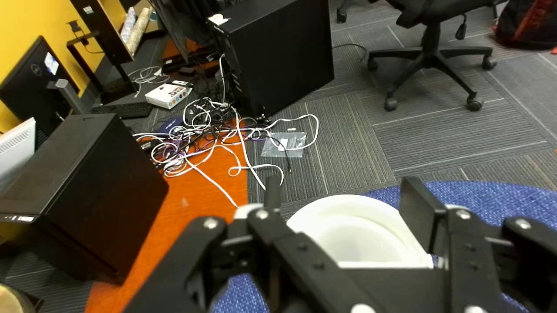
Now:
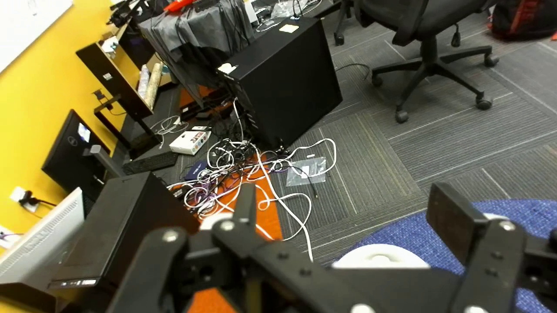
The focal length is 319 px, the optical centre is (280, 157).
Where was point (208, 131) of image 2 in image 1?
[189, 87]
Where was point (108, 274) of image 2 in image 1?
[49, 213]
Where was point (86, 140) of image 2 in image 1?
[52, 72]
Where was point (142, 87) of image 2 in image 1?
[125, 30]
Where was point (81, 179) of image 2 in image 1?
[40, 112]
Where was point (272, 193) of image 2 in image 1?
[245, 160]
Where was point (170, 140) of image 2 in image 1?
[147, 90]
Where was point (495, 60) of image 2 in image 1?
[493, 63]
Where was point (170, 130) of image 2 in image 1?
[149, 80]
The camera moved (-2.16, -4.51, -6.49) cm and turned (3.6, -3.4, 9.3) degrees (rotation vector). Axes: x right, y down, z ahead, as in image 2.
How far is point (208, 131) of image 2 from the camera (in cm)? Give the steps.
Same point in image 1: (189, 87)
Lens distortion: small
Corrected for the turn = (189, 87) rotated by (-3.6, 3.4, -9.3) degrees = (202, 122)
Parallax in y = 122 - 131 = -9 px, too small to triangulate
Estimated depth ≈ 189.7 cm
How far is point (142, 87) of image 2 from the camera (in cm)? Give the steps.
Same point in image 1: (125, 30)
Lens distortion: small
Corrected for the turn = (125, 30) rotated by (-3.6, 3.4, -9.3) degrees = (135, 79)
Parallax in y = 79 - 87 = -8 px, too small to triangulate
Estimated depth ≈ 247.5 cm
